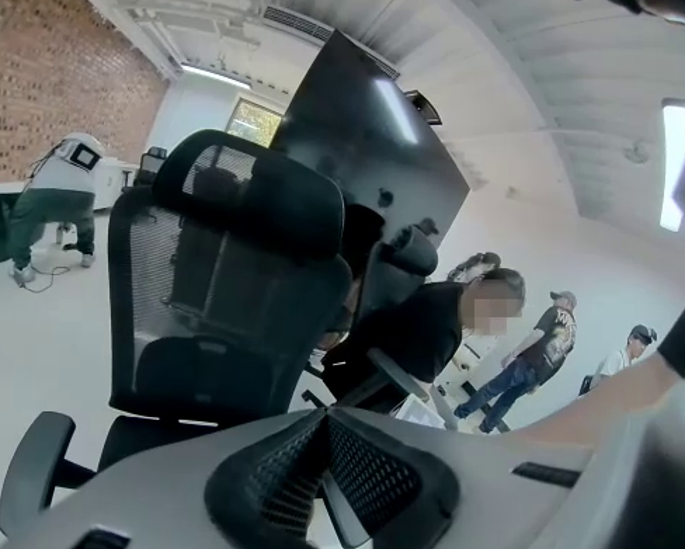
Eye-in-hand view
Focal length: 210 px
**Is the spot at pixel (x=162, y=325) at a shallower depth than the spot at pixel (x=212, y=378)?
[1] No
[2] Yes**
2

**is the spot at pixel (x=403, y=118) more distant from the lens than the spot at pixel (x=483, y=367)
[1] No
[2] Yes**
1

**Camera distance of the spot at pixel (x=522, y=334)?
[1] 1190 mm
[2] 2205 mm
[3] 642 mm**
2

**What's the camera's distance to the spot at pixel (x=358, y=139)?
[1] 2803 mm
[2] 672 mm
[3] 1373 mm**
2

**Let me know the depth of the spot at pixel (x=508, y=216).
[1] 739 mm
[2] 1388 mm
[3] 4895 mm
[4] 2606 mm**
4

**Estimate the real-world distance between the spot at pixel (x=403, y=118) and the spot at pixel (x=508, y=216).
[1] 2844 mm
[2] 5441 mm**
1

